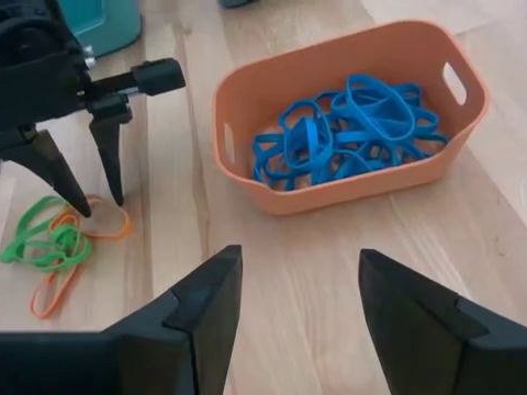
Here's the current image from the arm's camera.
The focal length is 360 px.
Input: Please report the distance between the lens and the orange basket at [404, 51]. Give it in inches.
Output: The camera sees the orange basket at [404, 51] at a depth of 9.6 inches.
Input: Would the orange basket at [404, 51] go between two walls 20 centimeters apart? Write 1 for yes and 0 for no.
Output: 1
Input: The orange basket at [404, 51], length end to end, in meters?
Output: The overall length of the orange basket at [404, 51] works out to 0.155 meters.
